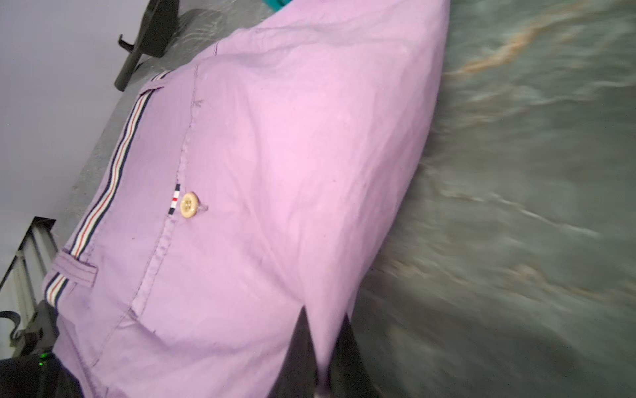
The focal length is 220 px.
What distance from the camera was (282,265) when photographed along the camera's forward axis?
0.10 metres

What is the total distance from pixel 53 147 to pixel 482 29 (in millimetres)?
583

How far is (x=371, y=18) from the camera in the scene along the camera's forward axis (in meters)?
0.10

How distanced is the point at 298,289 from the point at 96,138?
1.690 feet

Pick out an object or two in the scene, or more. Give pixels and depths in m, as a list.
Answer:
- lilac pants (275, 155): 0.104 m

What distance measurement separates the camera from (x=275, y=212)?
0.331ft

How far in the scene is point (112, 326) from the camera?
5.45 inches

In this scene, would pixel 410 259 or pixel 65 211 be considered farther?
pixel 65 211

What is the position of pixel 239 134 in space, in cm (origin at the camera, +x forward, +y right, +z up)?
(12.9, -4.5, 3.3)

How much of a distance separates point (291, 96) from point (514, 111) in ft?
0.32

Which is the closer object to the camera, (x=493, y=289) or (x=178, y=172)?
(x=493, y=289)

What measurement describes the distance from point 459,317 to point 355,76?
98 mm

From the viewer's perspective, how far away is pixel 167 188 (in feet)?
0.51

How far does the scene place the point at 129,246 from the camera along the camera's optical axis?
156mm

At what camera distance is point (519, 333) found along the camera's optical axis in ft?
0.25

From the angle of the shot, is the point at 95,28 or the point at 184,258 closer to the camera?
the point at 184,258

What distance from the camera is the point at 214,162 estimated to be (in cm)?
13.8

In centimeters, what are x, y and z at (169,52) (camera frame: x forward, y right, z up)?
(31.3, -20.6, 18.8)
